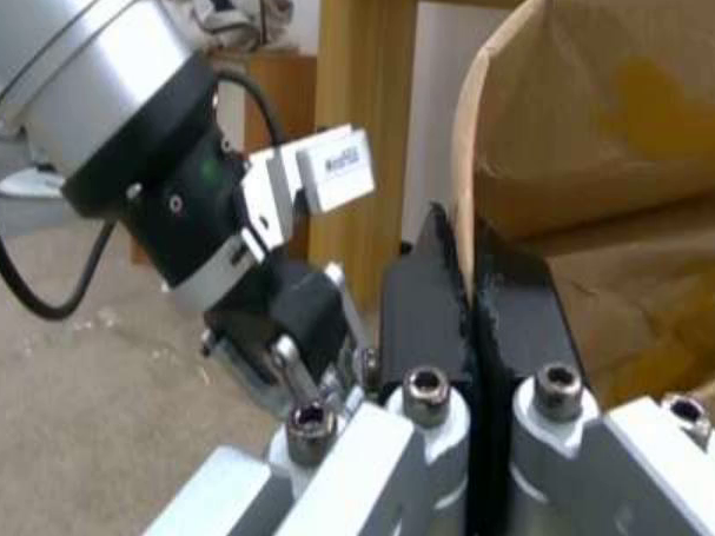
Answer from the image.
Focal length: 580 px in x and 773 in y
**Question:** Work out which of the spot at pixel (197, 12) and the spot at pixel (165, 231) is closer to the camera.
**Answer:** spot at pixel (165, 231)

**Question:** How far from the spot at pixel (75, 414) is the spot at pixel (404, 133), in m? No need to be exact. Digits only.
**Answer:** 0.9

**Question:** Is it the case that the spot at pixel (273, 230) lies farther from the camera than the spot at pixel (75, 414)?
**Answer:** no

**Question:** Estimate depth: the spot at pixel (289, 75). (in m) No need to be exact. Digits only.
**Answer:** 1.4

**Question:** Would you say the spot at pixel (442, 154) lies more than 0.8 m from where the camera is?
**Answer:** yes

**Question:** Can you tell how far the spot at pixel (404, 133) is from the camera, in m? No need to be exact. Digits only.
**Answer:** 1.5

